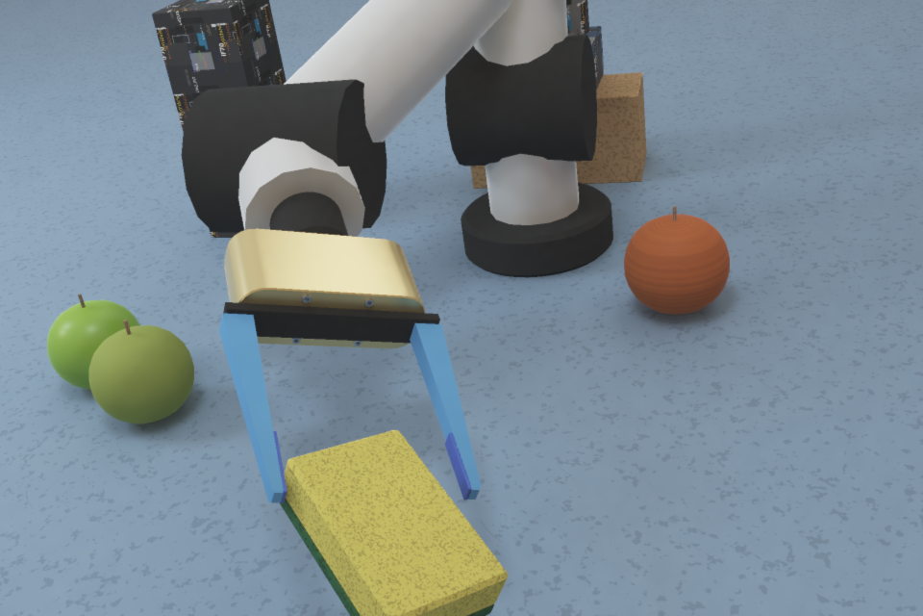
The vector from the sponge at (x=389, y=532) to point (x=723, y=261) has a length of 37 cm.
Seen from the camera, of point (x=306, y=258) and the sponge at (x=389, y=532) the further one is point (x=306, y=258).
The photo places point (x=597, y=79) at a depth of 95 cm.
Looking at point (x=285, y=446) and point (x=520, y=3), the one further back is point (x=520, y=3).
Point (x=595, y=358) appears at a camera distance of 69 cm.
